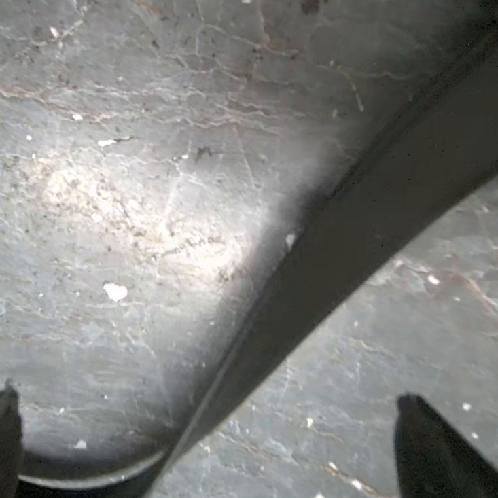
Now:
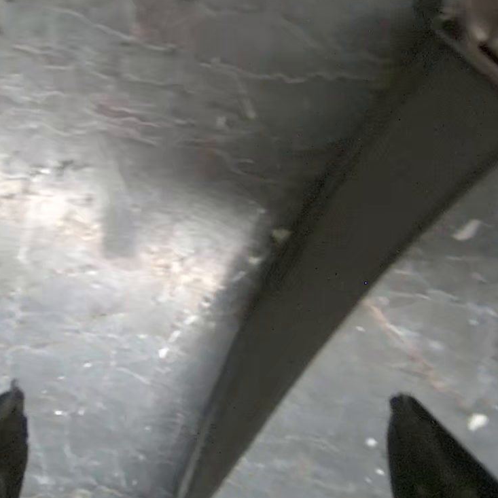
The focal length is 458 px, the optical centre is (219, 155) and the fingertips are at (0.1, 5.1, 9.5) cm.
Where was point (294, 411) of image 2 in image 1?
[393, 374]
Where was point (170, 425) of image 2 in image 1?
[280, 380]
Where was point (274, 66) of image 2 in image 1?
[381, 66]
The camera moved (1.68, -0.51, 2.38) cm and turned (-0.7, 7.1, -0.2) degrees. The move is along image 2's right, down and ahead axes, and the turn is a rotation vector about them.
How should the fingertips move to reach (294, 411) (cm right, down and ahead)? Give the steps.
Same point in image 1: (393, 374)
Lens distortion: small
Without the rotation = (393, 374) rotated by (0.7, -7.1, 0.2) degrees = (329, 360)
Parallax in y = 360 - 411 = -51 px
Pixels from centre = 360 - 155 = 205 px
Depth = (focal length * move down - pixels from centre * move ahead) / parallax = (458 * (-0.51) - 205 * 2.38) / (-51) = (-233.58 - 487.9) / (-51) = -721.48 / (-51) = 14.1 cm
Right of the camera ≈ 2.3 cm
Down from the camera ≈ 7.3 cm
Offset = (right, down, depth) - fingertips = (2.3, 7.3, 14.1) - (0.1, 5.1, 9.5) = (2.2, 2.2, 4.6) cm
Would closing now pinch that exact spot? no
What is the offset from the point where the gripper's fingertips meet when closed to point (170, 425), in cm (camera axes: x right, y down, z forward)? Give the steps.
Same point in image 1: (280, 380)
Lens distortion: small
Without the rotation = (280, 380) rotated by (0.7, -7.1, 0.2) degrees = (222, 371)
Parallax in y = 371 - 425 = -54 px
Pixels from centre = 371 - 155 = 216 px
Depth = (focal length * move down - pixels from centre * move ahead) / parallax = (458 * (-0.51) - 216 * 2.38) / (-54) = (-233.58 - 514.08) / (-54) = -747.66 / (-54) = 13.8 cm
Right of the camera ≈ -1.5 cm
Down from the camera ≈ 7.5 cm
Offset = (right, down, depth) - fingertips = (-1.5, 7.5, 13.8) - (0.1, 5.1, 9.5) = (-1.6, 2.4, 4.3) cm
Would closing now pinch that exact spot? no
